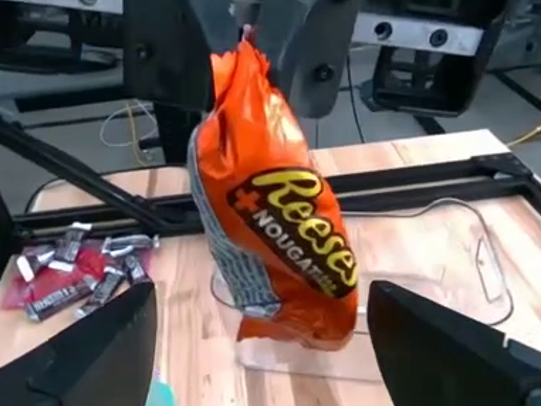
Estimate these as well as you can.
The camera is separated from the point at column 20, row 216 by 26.3 inches.
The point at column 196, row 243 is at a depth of 24.6 inches.
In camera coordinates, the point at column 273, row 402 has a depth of 17.1 inches.
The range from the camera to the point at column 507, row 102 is 110.7 inches.
